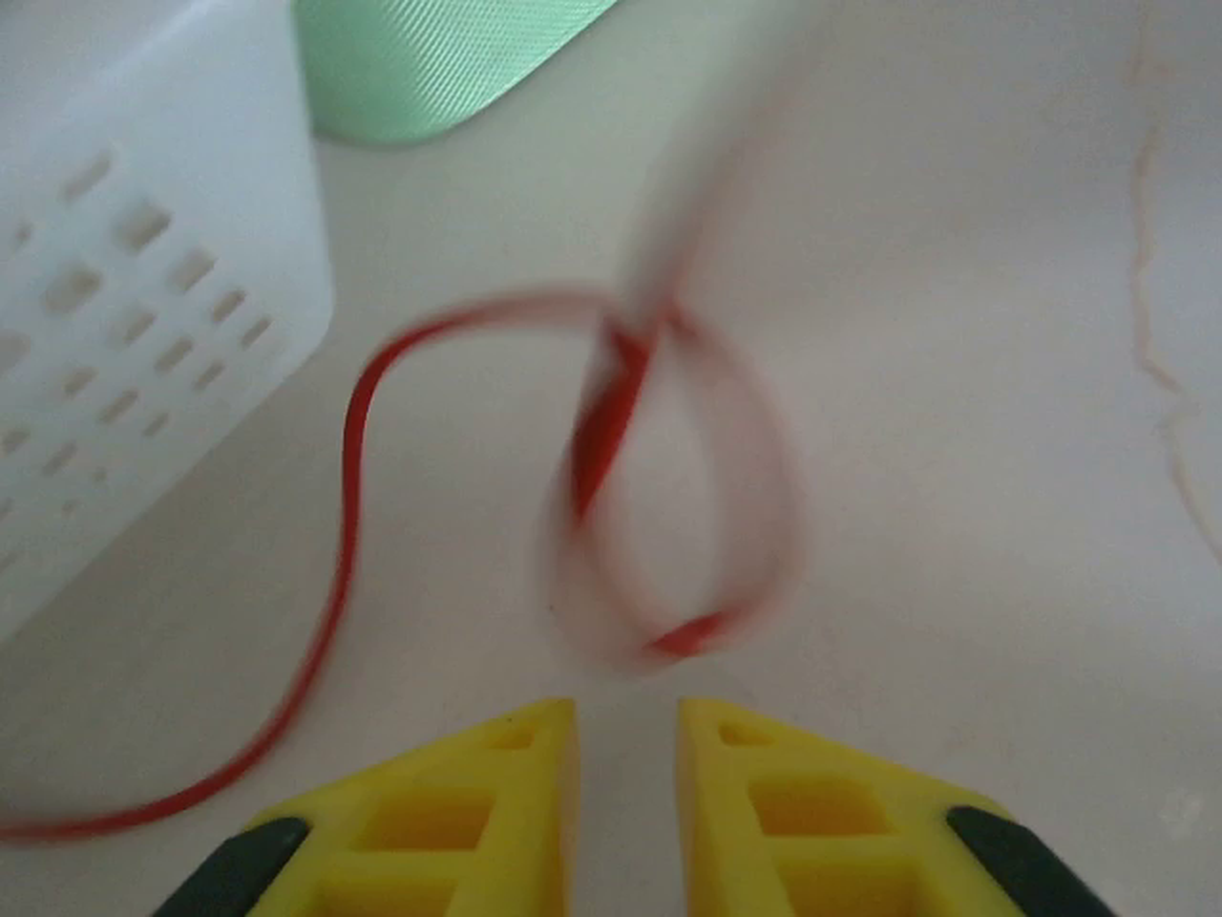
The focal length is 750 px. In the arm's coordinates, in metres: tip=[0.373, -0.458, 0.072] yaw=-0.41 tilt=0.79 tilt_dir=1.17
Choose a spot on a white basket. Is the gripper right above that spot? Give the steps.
White basket: at (167, 276)
Where the gripper would land: (627, 732)
Error right in the picture ≈ -0.054 m
Error up in the picture ≈ 0.052 m
Picture right, in the arm's axes = (cos(yaw), sin(yaw)) = (cos(-0.41), sin(-0.41)) = (0.917, -0.399)
Picture up, in the arm's axes = (-sin(yaw), cos(yaw)) = (0.399, 0.917)
Move = error right × picture right + error up × picture up = -0.054 × (0.917, -0.399) + 0.052 × (0.399, 0.917) = (-0.029, 0.069) m
Target = tip + move = (0.373, -0.458) + (-0.029, 0.069) = (0.344, -0.389) m
Length of the move = √((-0.029)² + 0.069²) = 0.075 m
Lined up (within 0.02 m)? 0.075 ≥ 0.02, so no
